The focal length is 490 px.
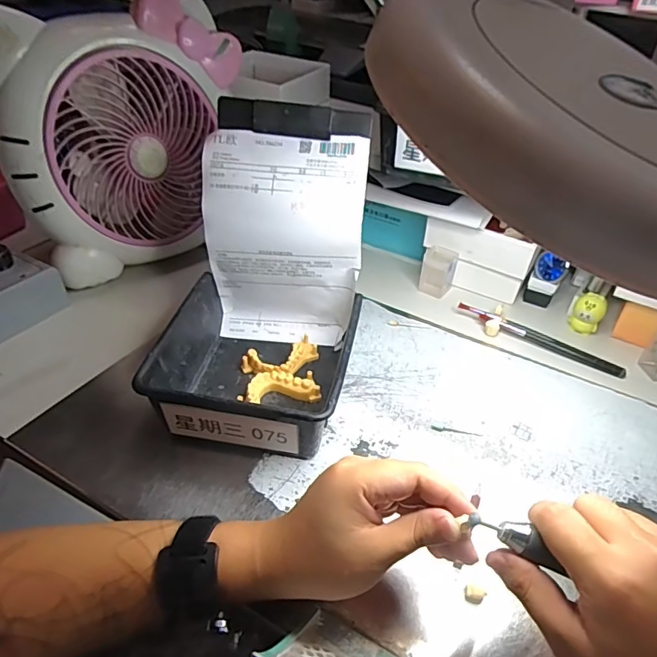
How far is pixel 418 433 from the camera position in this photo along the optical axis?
0.44 metres

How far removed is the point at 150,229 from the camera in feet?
2.12

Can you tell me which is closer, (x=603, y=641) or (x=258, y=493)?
(x=603, y=641)

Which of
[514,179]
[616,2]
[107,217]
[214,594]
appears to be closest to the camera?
[514,179]

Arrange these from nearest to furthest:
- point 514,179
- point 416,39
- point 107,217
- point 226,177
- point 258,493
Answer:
point 514,179, point 416,39, point 258,493, point 226,177, point 107,217

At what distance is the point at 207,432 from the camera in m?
0.41

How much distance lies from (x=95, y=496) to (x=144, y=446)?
60 millimetres

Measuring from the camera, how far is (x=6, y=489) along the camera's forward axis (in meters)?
0.40

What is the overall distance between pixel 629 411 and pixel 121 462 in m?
0.48

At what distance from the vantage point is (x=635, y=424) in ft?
1.49

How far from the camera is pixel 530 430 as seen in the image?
1.465 ft

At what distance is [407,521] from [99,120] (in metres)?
0.53

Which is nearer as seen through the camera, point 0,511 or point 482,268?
point 0,511

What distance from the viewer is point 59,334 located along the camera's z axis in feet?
1.81

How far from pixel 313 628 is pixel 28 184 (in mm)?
504

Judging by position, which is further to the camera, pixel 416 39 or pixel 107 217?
pixel 107 217

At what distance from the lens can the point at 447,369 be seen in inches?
20.29

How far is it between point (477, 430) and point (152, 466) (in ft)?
0.96

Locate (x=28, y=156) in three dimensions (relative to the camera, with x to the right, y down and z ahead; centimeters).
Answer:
(-29.6, -16.4, 53.6)

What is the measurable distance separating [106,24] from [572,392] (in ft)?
2.05

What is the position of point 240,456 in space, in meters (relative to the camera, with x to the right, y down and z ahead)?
(-0.077, 0.114, 0.418)

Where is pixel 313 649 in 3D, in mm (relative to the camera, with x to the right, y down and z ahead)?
(-10, 197, 273)

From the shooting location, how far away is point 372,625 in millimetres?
303
